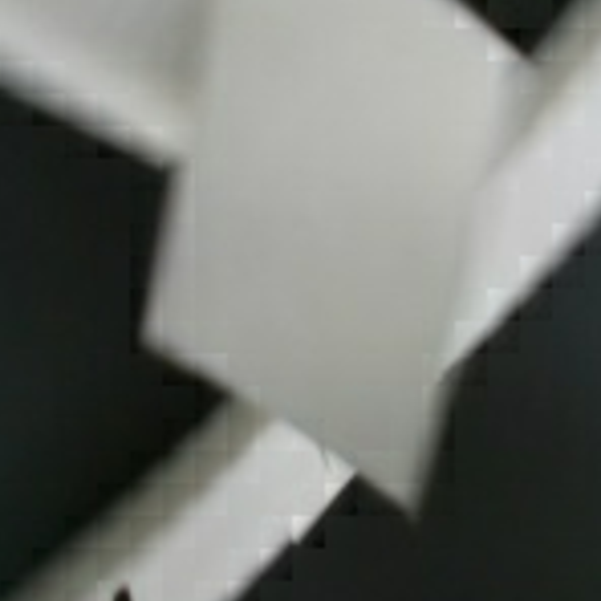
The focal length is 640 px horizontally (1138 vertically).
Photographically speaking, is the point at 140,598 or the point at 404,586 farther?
the point at 404,586

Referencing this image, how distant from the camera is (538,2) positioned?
0.186 meters

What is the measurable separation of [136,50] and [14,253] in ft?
0.161

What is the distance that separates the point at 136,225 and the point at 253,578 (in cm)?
7.6

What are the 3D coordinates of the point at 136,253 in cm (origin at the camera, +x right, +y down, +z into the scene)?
(-4.8, -0.8, 19.3)

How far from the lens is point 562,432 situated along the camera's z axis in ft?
0.700

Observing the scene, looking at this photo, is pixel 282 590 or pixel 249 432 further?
pixel 282 590

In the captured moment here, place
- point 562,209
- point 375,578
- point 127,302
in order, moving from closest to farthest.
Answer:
point 562,209, point 127,302, point 375,578

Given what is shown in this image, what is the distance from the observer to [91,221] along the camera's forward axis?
191 millimetres

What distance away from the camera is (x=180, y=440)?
20.5 cm

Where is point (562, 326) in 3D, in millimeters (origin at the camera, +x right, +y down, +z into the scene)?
(87, 5, 206)

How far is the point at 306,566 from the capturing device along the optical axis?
217 mm

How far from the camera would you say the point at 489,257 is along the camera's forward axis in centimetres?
17.4

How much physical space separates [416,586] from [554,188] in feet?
0.306

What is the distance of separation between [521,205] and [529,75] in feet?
0.091

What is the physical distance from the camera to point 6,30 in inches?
7.02

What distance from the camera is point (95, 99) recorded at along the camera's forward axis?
182 millimetres
